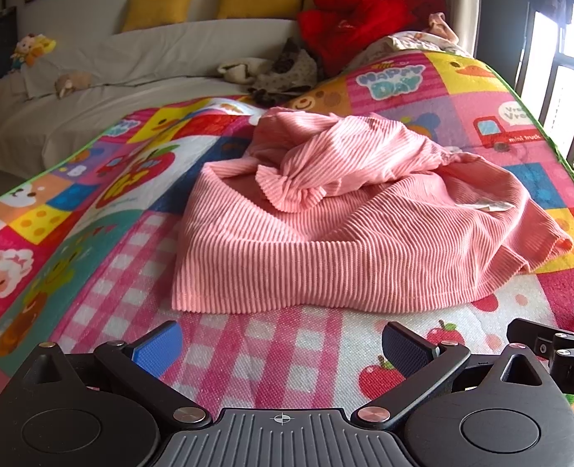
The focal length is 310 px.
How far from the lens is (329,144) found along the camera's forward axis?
263 mm

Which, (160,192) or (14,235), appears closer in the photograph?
(160,192)

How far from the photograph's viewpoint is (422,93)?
19.88 inches

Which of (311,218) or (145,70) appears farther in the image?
(145,70)

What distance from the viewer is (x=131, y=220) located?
267 millimetres

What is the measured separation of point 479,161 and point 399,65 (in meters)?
0.355

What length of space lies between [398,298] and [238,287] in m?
0.105

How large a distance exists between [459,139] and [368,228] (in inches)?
13.50

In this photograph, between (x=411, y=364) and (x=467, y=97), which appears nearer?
(x=411, y=364)

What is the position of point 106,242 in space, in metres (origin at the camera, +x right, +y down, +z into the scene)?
(-0.160, 0.006, 0.245)

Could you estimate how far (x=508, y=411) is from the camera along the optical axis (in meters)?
0.051

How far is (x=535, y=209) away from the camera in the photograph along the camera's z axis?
270 mm

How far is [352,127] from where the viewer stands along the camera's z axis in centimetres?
29.8

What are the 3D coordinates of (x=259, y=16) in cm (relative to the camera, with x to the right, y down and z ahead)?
(-11.5, -95.6, 113.7)

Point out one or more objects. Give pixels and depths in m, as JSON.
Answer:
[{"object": "play mat", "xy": [83, 239], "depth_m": 0.280}, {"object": "grey-covered sofa", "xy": [113, 80], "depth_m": 1.264}]

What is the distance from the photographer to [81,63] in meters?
1.250

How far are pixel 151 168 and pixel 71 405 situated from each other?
1.168 ft

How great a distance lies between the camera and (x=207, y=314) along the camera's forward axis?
0.629 feet
